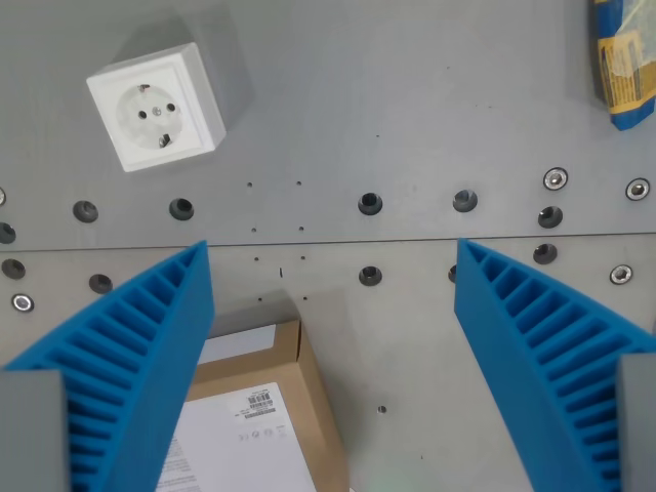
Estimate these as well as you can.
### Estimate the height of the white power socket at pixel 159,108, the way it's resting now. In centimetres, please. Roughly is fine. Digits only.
5

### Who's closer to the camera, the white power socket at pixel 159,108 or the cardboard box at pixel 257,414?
white power socket

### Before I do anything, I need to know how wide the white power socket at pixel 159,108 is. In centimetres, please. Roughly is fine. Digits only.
7

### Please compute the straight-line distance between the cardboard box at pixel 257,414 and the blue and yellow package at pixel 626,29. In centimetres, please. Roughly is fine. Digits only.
36

